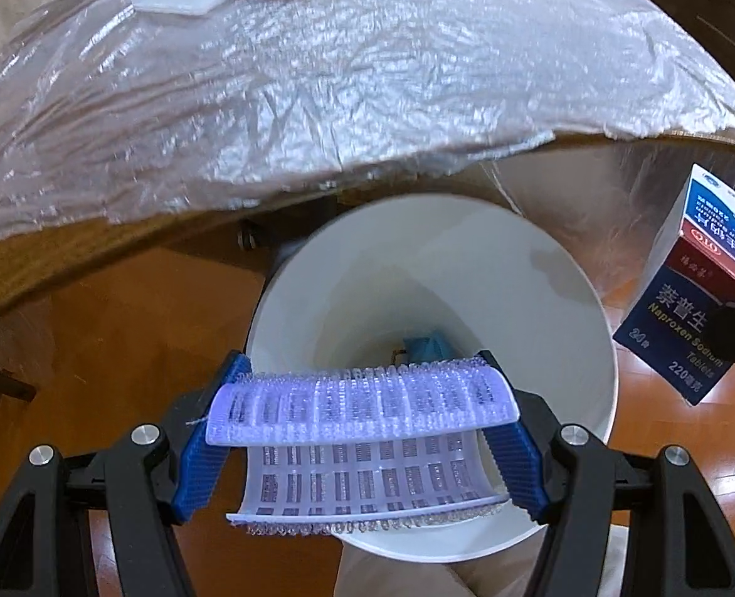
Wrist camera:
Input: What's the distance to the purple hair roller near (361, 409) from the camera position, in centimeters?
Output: About 8.5 centimeters.
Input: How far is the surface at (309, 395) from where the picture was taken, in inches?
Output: About 3.4 inches.
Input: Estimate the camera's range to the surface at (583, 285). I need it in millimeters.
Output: About 269 millimeters.
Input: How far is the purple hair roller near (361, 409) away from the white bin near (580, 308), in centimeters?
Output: About 25.8 centimeters.
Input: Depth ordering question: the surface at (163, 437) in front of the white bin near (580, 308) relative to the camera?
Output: Yes.
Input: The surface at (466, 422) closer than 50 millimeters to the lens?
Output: No.
